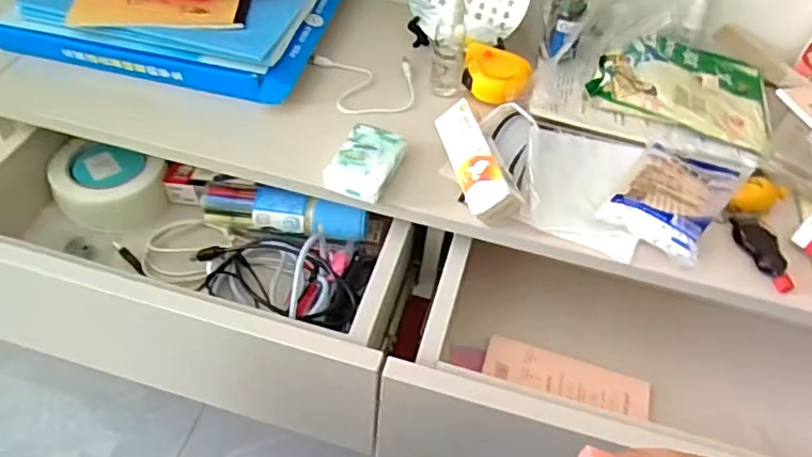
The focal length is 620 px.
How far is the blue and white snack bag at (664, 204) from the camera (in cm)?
60.9
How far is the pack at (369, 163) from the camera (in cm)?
61.0
